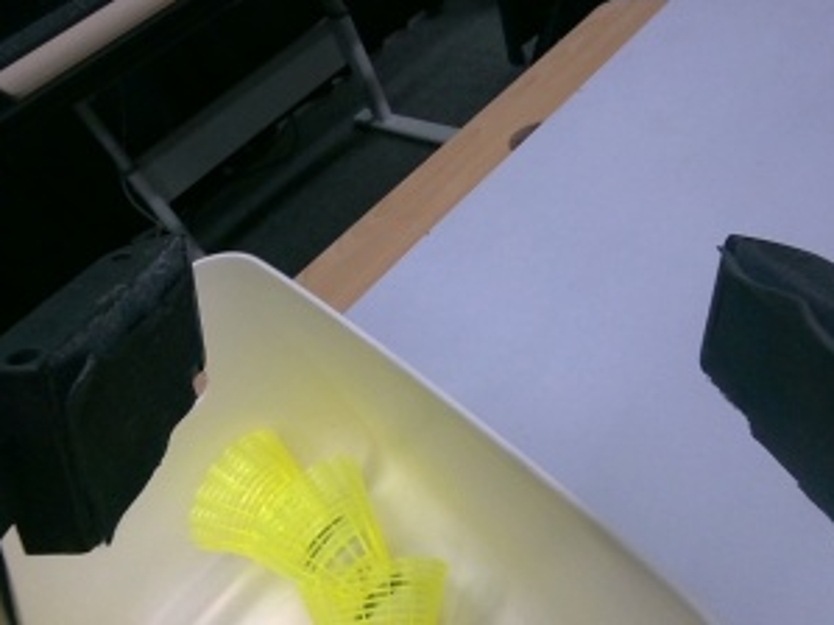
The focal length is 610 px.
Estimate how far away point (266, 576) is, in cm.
30.8
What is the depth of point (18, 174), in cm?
137.7
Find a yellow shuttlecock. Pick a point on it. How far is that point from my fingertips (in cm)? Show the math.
Where the fingertips would meet: pixel (464, 301), depth: about 11.2 cm
Yellow shuttlecock: pixel (386, 595), depth: about 25.2 cm
Forward = object depth - fingertip depth = 25.2 - 11.2 = 14.0 cm
Right of the fingertips: about -2.0 cm
Down from the fingertips: about 12.5 cm
Total distance = sqrt(forward^2 + right^2 + down^2) = sqrt(14.0^2 + (-2.0)^2 + 12.5^2) = 18.9 cm
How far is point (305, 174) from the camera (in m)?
1.992
